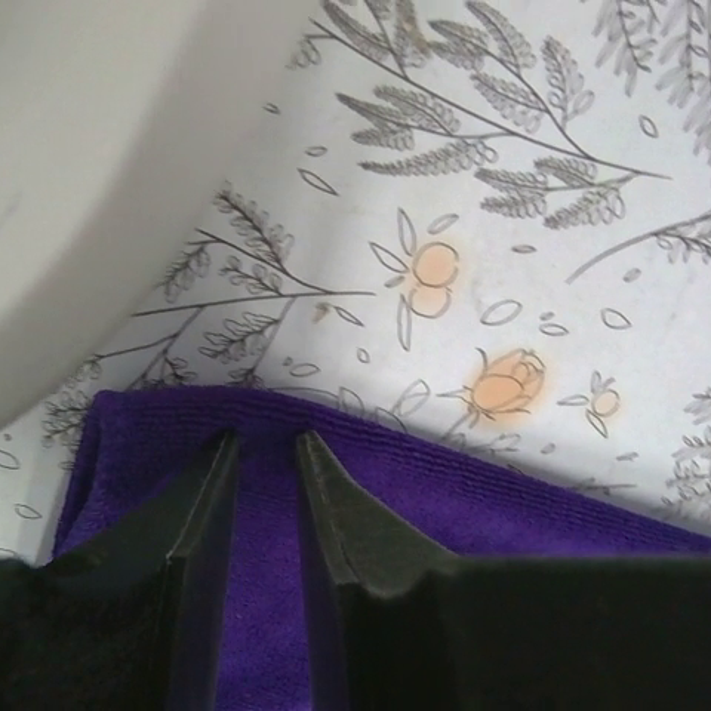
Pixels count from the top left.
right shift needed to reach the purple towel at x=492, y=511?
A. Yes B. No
A.
